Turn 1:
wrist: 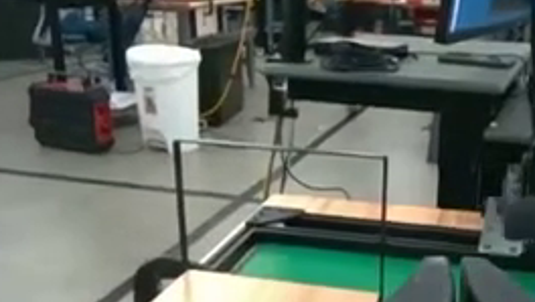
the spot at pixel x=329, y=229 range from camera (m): 0.8
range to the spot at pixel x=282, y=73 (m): 1.2
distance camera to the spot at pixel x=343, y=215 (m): 0.9
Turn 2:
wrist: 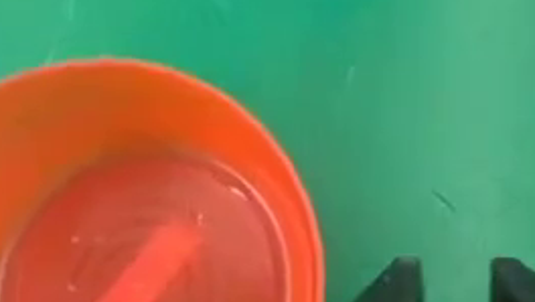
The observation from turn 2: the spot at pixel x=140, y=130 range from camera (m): 0.2
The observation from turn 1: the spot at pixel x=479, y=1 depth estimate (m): 1.0
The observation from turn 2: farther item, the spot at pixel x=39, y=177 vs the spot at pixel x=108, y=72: spot at pixel x=39, y=177
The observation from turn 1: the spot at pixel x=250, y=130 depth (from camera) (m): 4.3
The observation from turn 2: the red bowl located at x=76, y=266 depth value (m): 0.2
